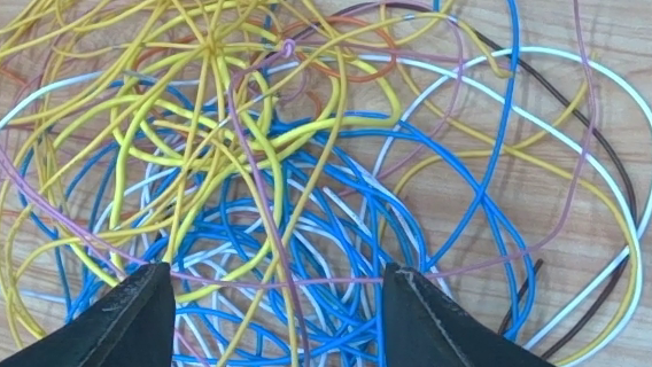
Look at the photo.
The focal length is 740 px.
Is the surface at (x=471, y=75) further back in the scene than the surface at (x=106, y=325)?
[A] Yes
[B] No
A
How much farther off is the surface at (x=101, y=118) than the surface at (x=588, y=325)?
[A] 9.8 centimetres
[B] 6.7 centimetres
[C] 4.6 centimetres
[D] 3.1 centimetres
B
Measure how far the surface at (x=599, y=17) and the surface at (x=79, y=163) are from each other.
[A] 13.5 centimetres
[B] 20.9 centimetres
B
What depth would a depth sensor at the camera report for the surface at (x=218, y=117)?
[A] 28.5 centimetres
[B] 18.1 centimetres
A
